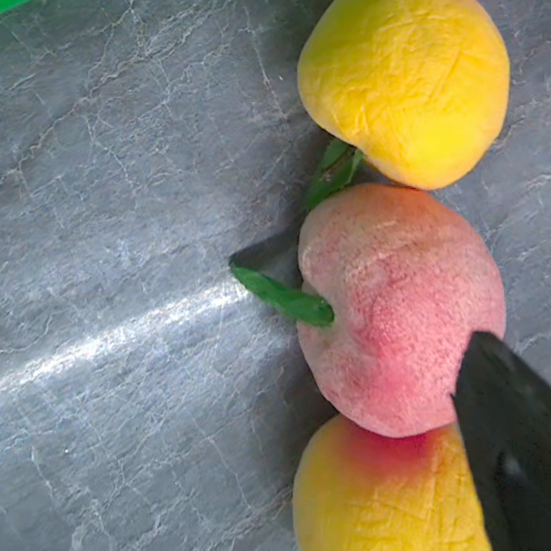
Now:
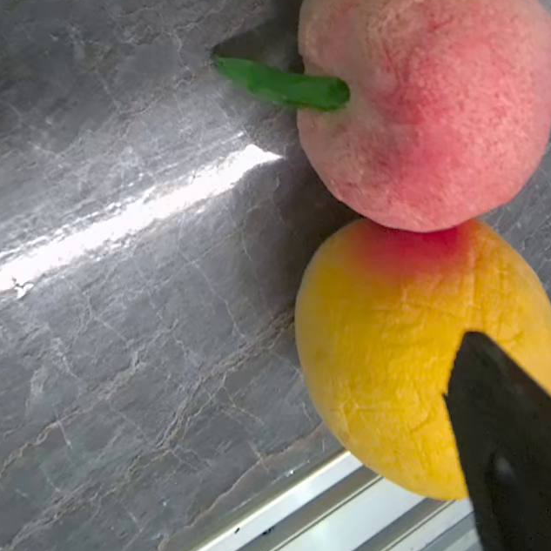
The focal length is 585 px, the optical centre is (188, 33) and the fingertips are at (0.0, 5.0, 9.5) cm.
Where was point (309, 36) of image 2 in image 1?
[305, 260]
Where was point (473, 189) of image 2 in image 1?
[426, 412]
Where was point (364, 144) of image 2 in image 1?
[342, 363]
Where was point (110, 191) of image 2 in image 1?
[143, 374]
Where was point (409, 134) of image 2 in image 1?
[374, 364]
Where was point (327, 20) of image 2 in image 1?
[317, 254]
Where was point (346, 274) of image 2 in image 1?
[331, 466]
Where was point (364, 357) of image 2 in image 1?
[342, 546]
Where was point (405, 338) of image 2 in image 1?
[375, 533]
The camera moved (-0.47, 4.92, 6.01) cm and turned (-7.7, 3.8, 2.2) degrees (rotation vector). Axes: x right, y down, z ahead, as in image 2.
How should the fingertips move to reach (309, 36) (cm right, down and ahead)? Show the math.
Same point in image 1: (305, 260)
Lens distortion: small, but non-square pixels can throw off triangulation
Estimated depth ≈ 17.8 cm
Right of the camera = (x − centre x) × depth / focal length = (309 − 188) × 17.8 / 585 = 3.7 cm
Down from the camera = (y − centre y) × depth / focal length = (36 − 33) × 17.8 / 585 = 0.1 cm
Offset = (right, down, depth) − fingertips = (3.7, 0.1, 17.8) − (0.0, 5.0, 9.5) = (3.7, -4.9, 8.3) cm
Would closing now pinch that exact spot? no
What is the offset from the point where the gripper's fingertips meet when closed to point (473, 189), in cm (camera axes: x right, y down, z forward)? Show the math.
Same point in image 1: (426, 412)
Lens distortion: small, but non-square pixels can throw off triangulation
Estimated depth ≈ 15.2 cm
Right of the camera ≈ 7.4 cm
Down from the camera ≈ 3.8 cm
Offset = (right, down, depth) − fingertips = (7.4, 3.8, 15.2) − (0.0, 5.0, 9.5) = (7.4, -1.2, 5.7) cm
Would closing now pinch that exact spot? no
